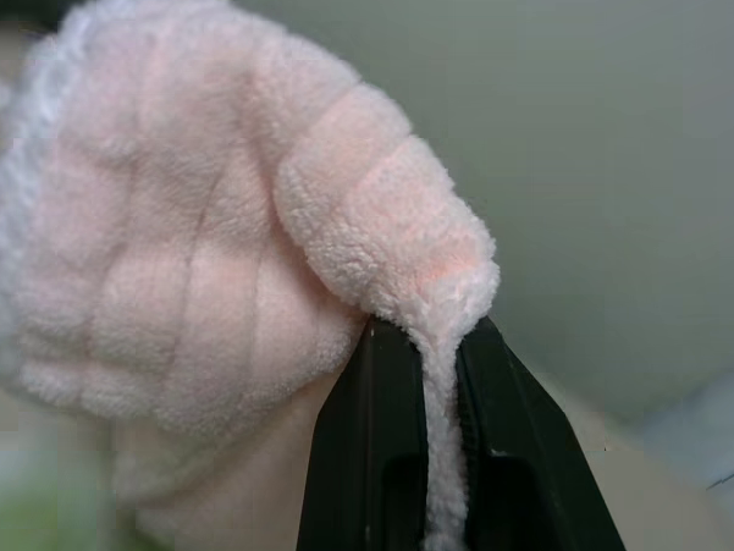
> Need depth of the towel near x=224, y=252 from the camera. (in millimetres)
92 mm
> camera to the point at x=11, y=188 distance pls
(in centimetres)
8.1 cm
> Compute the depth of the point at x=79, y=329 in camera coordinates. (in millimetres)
85 mm
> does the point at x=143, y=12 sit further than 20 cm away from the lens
no
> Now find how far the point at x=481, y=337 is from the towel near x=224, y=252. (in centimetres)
5.0 cm
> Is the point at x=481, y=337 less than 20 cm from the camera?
yes
